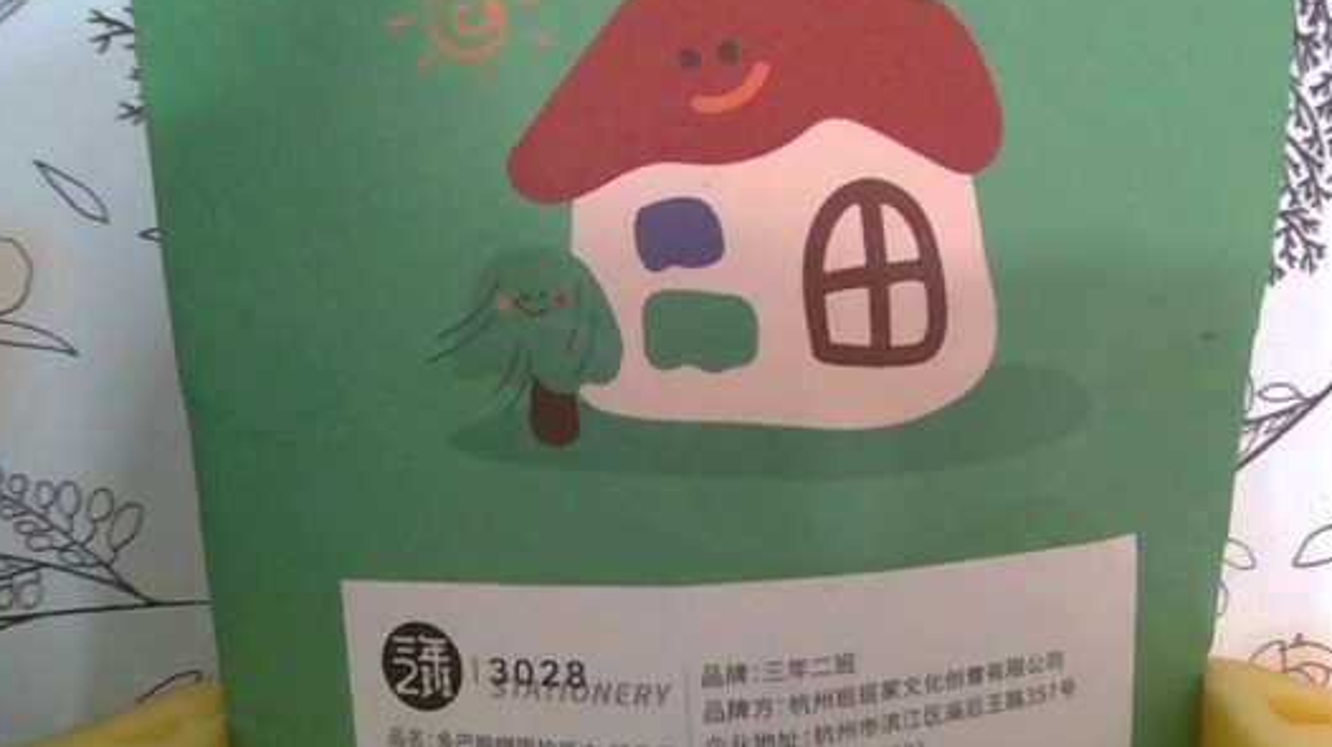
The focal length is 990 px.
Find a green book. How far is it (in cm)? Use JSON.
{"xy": [720, 165], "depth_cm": 7.3}
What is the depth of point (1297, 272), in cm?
9.8
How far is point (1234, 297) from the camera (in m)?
0.086
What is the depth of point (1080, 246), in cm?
7.8
